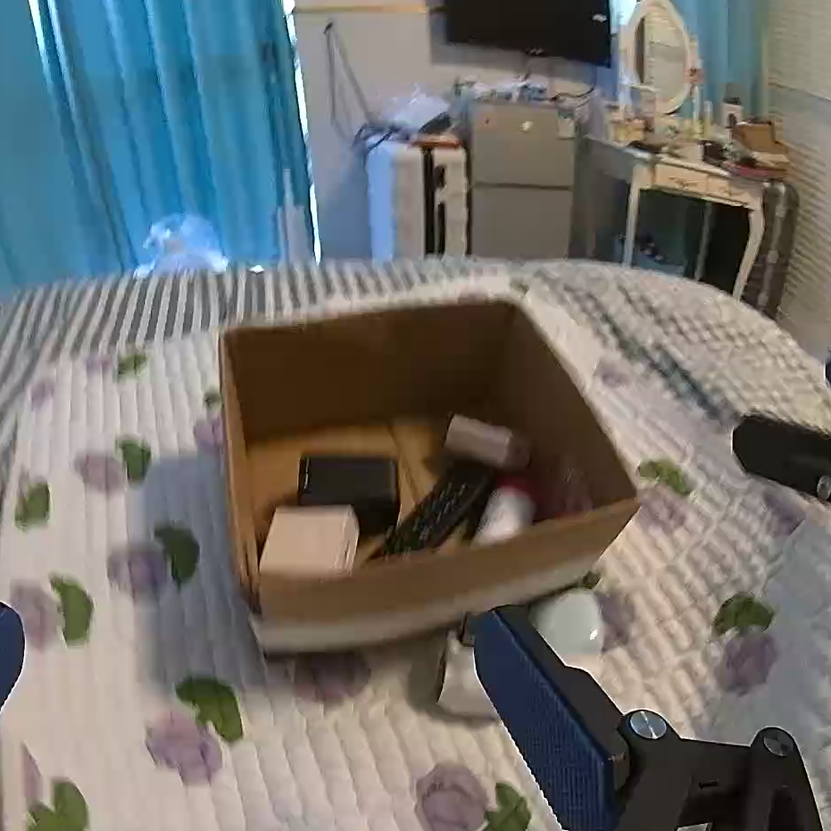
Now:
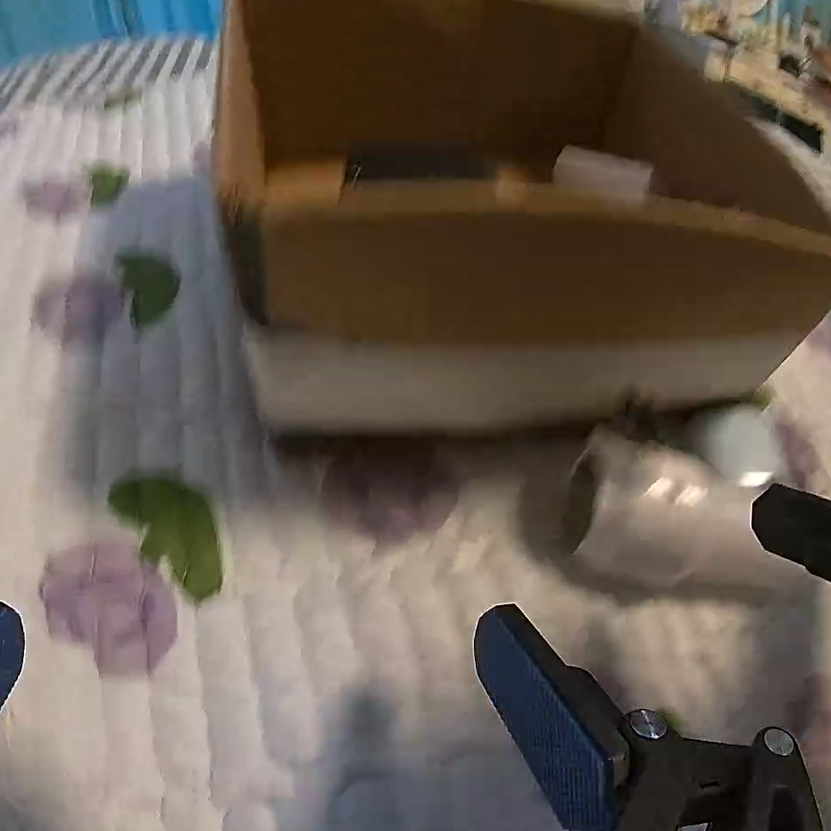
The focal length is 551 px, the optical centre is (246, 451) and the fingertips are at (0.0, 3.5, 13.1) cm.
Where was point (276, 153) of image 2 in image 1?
[253, 437]
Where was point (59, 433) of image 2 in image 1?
[142, 655]
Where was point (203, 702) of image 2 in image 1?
[239, 794]
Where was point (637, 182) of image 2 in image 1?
[503, 443]
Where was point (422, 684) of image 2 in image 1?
[355, 779]
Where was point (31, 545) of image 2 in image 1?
[138, 720]
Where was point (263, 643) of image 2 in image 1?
[267, 763]
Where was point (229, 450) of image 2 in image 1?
[240, 661]
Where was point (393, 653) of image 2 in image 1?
[339, 764]
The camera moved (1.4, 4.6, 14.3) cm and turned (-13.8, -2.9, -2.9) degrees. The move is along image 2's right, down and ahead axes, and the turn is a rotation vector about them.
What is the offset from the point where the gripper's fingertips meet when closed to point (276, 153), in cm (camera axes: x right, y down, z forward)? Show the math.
Same point in image 1: (253, 437)
Lens distortion: too large to triangulate
Depth by eye ≈ 25.7 cm
Right of the camera ≈ 1.5 cm
Down from the camera ≈ -15.5 cm
Offset = (right, down, depth) - fingertips = (1.5, -15.5, 25.7) - (0.0, 3.5, 13.1) = (1.5, -19.0, 12.6) cm
Would closing now pinch that exact spot? no
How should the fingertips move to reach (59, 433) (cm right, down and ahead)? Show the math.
Same point in image 1: (142, 655)
Lens distortion: small
Without the rotation = (142, 655) rotated by (13.8, 2.9, 2.9) degrees = (169, 509)
Parallax in x = 169 - 59 = 110 px
Pixels from centre = 169 - 246 = -77 px
Depth = (focal length * move right - pixels from centre * move ahead) / parallax = (551 * 1.4 - (-77) * 14.3) / 110 = (771.4 - (-1101.1)) / 110 = 1872.5 / 110 = 17.0 cm
Right of the camera ≈ -6.0 cm
Down from the camera ≈ -0.6 cm
Offset = (right, down, depth) - fingertips = (-6.0, -0.6, 17.0) - (0.0, 3.5, 13.1) = (-6.0, -4.1, 3.9) cm
Would closing now pinch that exact spot? no
